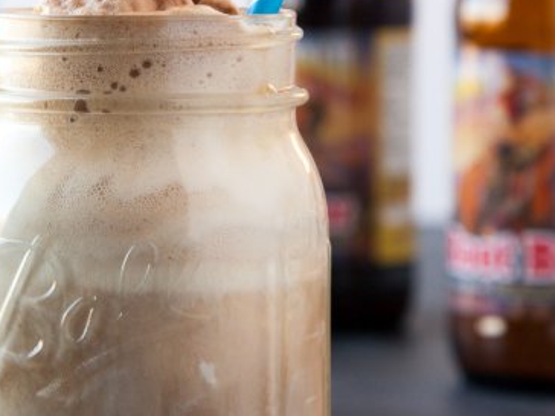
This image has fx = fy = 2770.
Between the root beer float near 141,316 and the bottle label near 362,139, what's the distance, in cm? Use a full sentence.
From the root beer float near 141,316 to the bottle label near 362,139 it is 33.8 cm.
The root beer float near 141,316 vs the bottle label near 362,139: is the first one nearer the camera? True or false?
true
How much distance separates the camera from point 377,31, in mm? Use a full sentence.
Along the camera's viewing axis, point 377,31 is 934 mm out.
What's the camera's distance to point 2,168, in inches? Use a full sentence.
Point 2,168 appears at a camera distance of 24.7 in.
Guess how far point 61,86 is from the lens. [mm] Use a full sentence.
The z-distance from the camera to point 61,86 is 618 mm.
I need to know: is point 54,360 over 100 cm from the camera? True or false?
false
